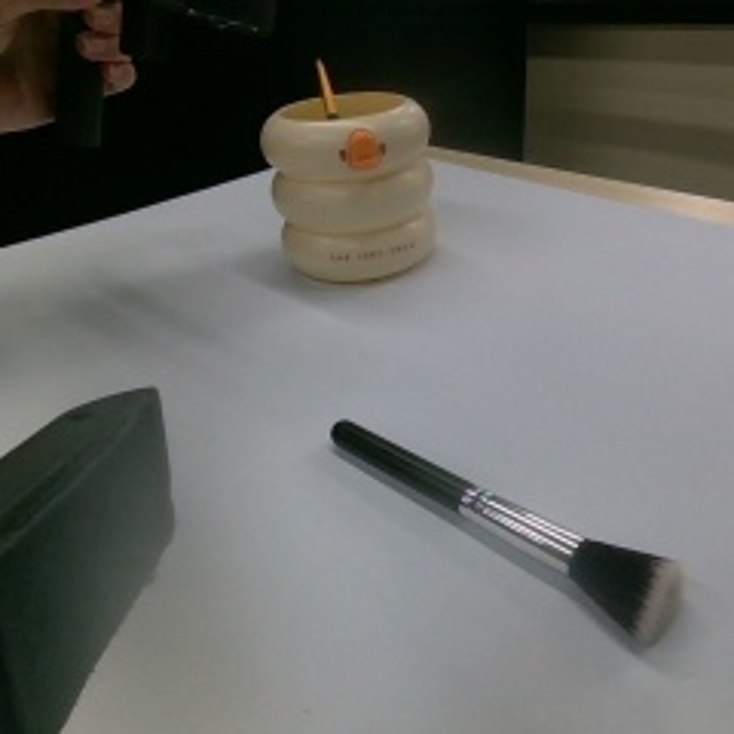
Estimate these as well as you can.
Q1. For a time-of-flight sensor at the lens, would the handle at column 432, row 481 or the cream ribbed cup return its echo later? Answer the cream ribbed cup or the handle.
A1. the cream ribbed cup

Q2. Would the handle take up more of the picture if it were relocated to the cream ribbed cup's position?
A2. no

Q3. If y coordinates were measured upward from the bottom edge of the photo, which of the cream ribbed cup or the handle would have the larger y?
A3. the cream ribbed cup

